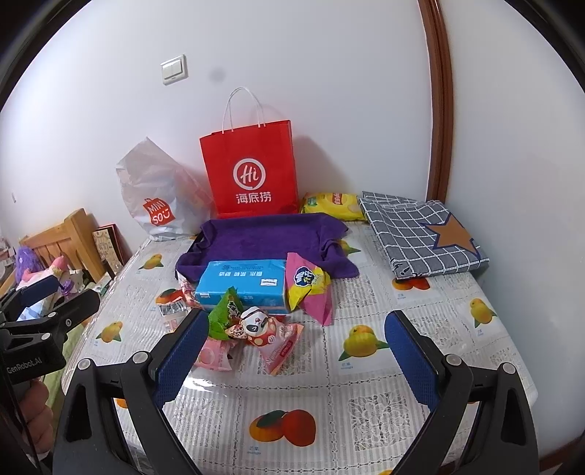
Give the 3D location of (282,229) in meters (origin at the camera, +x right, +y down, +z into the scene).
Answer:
(-0.037, -0.050, 0.582)

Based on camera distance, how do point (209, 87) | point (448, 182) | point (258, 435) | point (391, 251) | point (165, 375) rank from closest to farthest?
point (165, 375) → point (258, 435) → point (391, 251) → point (209, 87) → point (448, 182)

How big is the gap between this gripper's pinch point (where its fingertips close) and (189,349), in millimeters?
67

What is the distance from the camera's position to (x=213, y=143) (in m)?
0.479

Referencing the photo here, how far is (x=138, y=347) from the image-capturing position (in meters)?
0.306

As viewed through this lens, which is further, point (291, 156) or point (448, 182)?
point (448, 182)

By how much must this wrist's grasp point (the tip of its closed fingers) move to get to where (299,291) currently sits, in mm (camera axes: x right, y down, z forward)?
(3, 29, 209)

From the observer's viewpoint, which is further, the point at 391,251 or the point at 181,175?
the point at 181,175

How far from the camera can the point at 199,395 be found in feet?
0.814

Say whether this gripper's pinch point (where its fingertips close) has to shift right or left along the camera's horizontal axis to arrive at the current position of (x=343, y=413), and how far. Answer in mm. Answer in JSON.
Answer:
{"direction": "right", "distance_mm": 58}

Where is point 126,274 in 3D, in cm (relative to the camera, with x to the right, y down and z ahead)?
(-46.8, 7.0, 48.6)

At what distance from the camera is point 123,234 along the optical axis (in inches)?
30.43

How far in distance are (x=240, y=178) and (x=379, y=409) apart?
1.826ft

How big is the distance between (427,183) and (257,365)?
727 millimetres

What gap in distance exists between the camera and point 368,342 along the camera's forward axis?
1.016 feet

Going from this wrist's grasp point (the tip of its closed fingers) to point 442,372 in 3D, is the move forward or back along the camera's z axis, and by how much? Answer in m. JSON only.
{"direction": "back", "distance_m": 0.071}

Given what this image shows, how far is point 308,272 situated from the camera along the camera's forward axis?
35.9 cm

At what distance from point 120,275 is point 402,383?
689 millimetres

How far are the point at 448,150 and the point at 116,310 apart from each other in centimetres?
99.5

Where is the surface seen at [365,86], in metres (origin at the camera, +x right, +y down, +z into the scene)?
(0.194, -0.460, 0.493)

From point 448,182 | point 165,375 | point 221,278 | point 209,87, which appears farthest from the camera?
point 448,182

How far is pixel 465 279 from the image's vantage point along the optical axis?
14.93 inches

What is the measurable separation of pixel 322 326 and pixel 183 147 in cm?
64.4

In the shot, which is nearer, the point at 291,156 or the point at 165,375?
the point at 165,375

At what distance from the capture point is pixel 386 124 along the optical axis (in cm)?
55.6

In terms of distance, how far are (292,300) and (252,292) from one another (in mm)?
62

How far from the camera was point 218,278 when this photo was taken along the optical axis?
367mm
